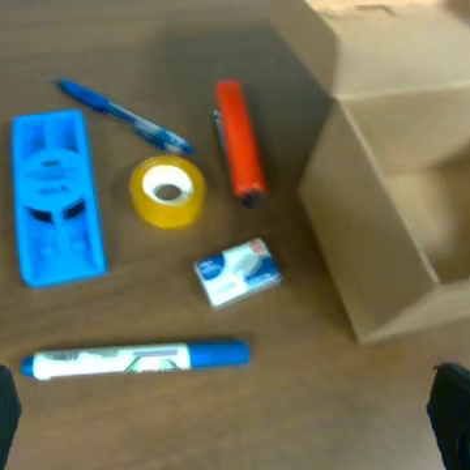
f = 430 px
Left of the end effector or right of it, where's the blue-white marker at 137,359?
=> Left.
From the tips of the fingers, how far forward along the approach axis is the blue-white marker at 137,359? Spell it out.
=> Thirteen centimetres.
